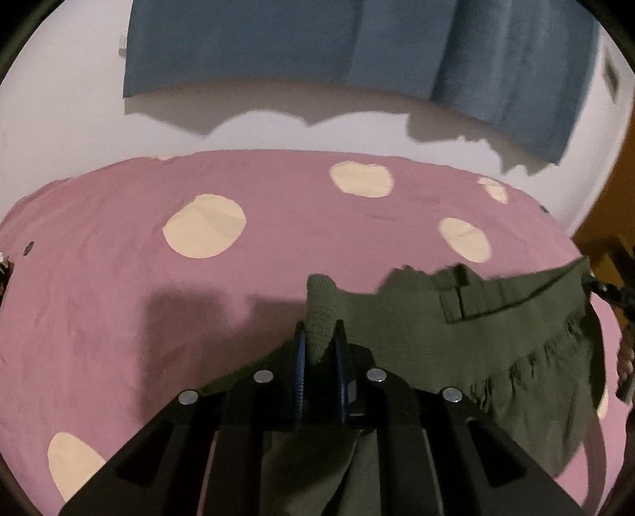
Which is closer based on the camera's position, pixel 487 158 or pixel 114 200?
pixel 114 200

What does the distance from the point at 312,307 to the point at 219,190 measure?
0.276 metres

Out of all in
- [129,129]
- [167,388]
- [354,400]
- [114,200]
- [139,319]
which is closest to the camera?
[354,400]

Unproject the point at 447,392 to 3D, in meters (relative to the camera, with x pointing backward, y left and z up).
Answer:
(-0.065, -0.043, -0.044)

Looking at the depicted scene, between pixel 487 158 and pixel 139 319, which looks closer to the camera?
pixel 139 319

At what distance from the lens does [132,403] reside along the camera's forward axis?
14.2 centimetres

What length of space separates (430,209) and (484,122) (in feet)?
1.501

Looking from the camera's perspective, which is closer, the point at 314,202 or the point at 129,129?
the point at 314,202

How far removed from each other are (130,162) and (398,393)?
0.551 metres

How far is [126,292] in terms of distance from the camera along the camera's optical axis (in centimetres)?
21.1

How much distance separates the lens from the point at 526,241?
0.407 m

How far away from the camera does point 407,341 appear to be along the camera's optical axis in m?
0.196

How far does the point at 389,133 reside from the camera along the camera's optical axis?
59.7 cm

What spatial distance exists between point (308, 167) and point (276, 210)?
130 mm

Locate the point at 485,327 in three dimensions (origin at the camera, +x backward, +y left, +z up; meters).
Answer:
(-0.214, -0.181, -0.073)

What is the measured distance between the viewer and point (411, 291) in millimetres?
236

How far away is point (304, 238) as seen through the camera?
299 millimetres

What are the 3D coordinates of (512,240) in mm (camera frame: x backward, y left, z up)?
(-395, -405, 42)

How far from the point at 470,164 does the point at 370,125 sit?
424mm

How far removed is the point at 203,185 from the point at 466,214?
46.1 cm

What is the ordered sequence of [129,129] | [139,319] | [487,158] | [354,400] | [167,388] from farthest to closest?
[487,158]
[129,129]
[139,319]
[167,388]
[354,400]

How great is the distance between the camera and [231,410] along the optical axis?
0.059 meters

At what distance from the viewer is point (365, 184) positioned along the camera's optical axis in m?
0.393
